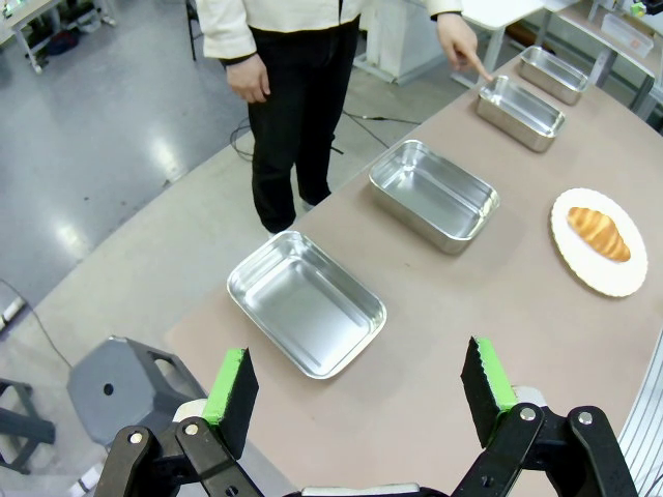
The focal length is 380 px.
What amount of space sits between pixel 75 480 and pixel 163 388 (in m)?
0.84

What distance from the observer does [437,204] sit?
0.59m

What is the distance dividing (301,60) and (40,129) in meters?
2.54

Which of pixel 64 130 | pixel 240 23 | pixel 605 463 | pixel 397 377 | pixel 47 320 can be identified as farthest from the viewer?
pixel 64 130

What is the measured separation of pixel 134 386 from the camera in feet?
2.83

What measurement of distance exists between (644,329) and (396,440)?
471mm

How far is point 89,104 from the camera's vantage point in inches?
87.70

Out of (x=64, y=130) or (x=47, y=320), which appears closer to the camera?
(x=47, y=320)

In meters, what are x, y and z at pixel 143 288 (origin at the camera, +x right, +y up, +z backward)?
(-0.837, -0.153, -1.529)

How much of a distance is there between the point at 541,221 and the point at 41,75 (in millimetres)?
4155

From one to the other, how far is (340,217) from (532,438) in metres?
0.51

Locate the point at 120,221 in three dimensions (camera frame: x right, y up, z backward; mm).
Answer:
(-1074, 168, -1707)

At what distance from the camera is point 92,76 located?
95.91 inches

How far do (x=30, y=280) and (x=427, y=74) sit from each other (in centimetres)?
268.9

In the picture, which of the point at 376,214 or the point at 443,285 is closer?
the point at 443,285

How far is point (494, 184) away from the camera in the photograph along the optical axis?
0.62m

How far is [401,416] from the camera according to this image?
433 mm

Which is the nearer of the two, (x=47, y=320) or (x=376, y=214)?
(x=376, y=214)

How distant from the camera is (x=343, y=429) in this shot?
425 mm

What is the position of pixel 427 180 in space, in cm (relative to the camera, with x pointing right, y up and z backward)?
(15.9, 12.2, -60.4)

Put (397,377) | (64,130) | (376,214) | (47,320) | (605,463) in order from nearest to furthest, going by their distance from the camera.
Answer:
(605,463)
(397,377)
(376,214)
(47,320)
(64,130)

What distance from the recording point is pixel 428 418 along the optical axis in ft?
1.41

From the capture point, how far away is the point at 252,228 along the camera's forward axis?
1.67 meters
